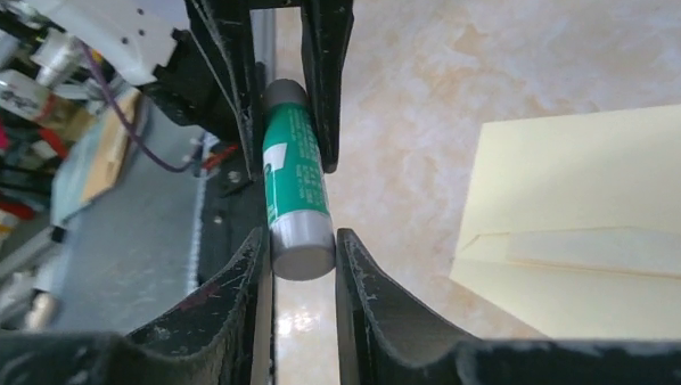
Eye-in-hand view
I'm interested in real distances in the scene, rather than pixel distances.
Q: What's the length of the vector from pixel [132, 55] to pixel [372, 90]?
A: Roughly 24.5cm.
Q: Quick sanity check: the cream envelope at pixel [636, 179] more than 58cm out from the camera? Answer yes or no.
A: No.
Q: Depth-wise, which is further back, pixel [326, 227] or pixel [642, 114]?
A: Pixel [642, 114].
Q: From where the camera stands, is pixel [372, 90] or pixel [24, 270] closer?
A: Pixel [372, 90].
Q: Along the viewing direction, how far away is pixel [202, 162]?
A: Roughly 64.3cm.
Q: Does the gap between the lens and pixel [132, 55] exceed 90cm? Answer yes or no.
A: No.
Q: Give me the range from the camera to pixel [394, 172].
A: Roughly 43.6cm.
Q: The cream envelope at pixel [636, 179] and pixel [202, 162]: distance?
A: Roughly 49.6cm.
